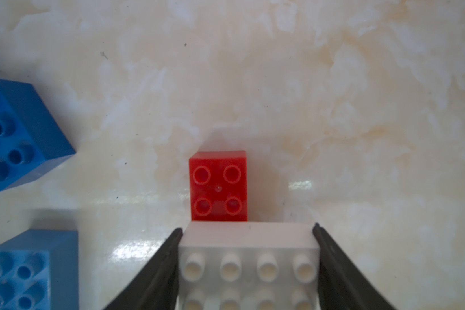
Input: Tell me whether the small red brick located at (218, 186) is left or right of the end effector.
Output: left
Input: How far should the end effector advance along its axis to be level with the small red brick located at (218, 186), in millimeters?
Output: 18 millimeters
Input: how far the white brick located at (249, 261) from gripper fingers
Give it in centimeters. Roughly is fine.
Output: 2 centimeters
